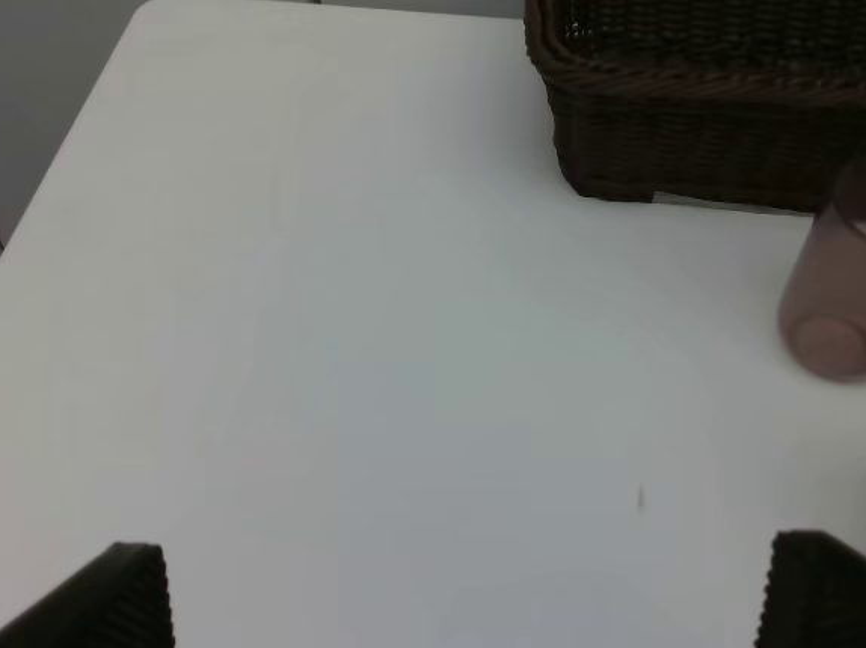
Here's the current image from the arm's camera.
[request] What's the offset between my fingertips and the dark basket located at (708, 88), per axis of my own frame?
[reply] Move 12.8 cm right, 1.5 cm up and 35.6 cm forward.
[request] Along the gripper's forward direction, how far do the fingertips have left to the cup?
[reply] Estimated 28.8 cm.
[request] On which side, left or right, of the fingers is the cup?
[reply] From what I can see, right.
